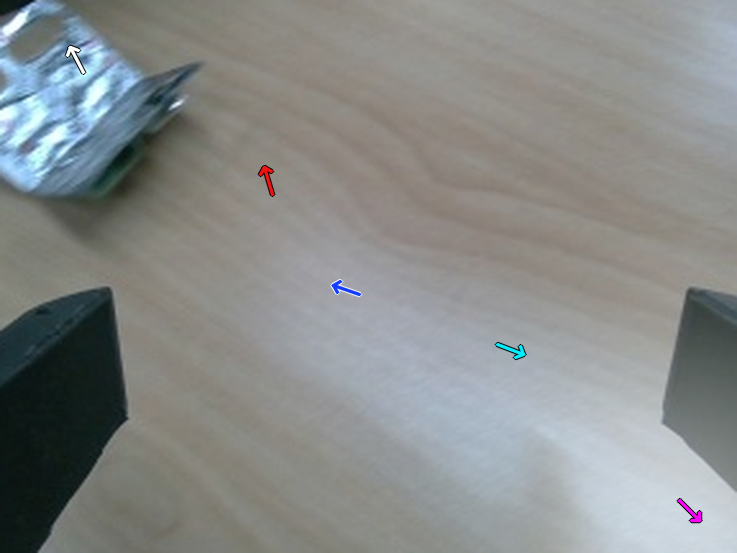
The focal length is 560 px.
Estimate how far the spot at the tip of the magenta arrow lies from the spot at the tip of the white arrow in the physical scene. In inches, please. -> 9.0
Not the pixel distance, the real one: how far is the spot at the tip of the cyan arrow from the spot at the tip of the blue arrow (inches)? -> 2.1
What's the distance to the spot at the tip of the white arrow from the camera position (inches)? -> 7.2
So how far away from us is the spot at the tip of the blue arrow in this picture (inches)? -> 6.2
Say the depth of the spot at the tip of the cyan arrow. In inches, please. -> 5.8
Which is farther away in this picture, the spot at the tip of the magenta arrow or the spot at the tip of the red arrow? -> spot at the tip of the red arrow
